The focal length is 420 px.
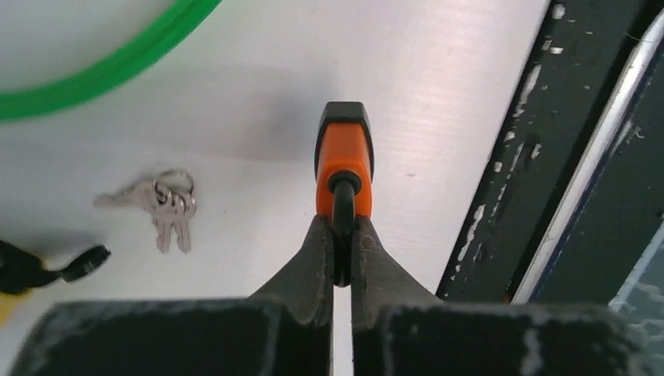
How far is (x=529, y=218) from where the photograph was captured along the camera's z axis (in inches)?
9.40

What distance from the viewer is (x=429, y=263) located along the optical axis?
251mm

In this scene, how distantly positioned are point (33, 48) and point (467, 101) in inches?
7.80

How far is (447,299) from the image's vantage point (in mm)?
264

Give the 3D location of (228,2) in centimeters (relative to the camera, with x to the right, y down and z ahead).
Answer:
(-4.4, -7.9, 17.5)

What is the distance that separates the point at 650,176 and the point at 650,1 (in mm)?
98

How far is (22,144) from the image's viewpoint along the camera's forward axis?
199 millimetres

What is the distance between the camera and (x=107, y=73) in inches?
6.78

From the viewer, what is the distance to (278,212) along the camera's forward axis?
0.226m

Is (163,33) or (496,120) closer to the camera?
(163,33)

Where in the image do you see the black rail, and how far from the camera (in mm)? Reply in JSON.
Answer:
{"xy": [566, 133], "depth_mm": 214}

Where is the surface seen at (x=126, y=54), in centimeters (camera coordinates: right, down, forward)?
(-8.3, -5.4, 16.9)

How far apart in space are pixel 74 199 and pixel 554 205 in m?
0.261

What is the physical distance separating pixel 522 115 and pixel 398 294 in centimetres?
16.4

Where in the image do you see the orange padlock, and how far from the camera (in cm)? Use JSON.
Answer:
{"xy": [344, 154], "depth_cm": 14.3}

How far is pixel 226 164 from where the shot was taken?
0.691 feet

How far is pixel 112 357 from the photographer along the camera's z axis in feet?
0.108

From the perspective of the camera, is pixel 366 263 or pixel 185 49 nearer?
pixel 366 263
